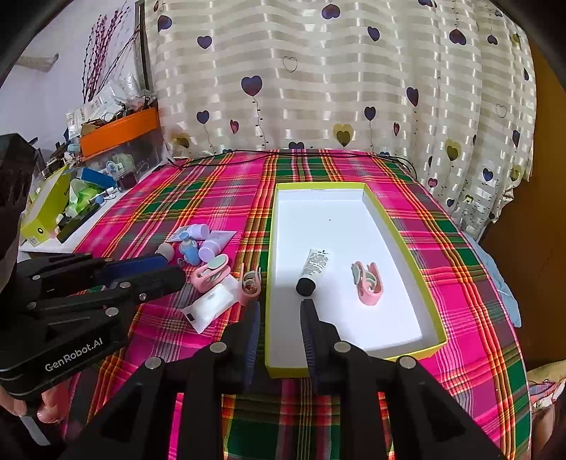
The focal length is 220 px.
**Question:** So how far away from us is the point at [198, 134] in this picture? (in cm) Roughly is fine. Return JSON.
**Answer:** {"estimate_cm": 60}

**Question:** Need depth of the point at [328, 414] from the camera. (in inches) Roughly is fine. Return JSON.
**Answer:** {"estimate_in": 5}

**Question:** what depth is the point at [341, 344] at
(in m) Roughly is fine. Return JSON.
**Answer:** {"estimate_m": 0.08}

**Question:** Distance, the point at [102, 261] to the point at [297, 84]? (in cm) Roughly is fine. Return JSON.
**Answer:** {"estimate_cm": 61}

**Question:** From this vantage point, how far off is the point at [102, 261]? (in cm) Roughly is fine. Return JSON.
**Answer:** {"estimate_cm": 12}

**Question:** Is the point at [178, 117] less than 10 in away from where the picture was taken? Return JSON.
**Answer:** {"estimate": false}

